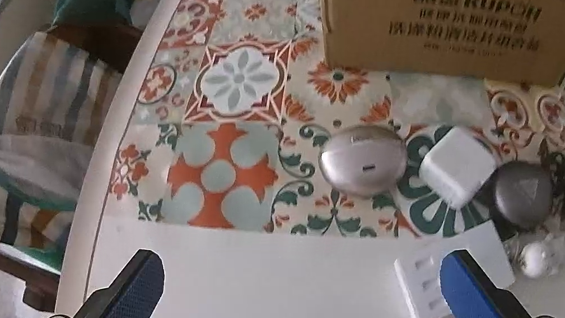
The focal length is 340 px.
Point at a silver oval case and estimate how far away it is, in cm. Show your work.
Position in the image: (362, 159)
Opposite edges: (319, 162), (406, 162)
Span in pixels = 406 - 319 = 87 px
Physical span ~ 6.1 cm
Depth = focal length * physical span / span in pixels = 340 * 6.1 / 87 = 23.8 cm
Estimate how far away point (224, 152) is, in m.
0.277
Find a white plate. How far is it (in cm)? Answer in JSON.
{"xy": [424, 285], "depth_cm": 19.7}
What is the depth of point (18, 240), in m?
0.264
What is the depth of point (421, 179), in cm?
24.9
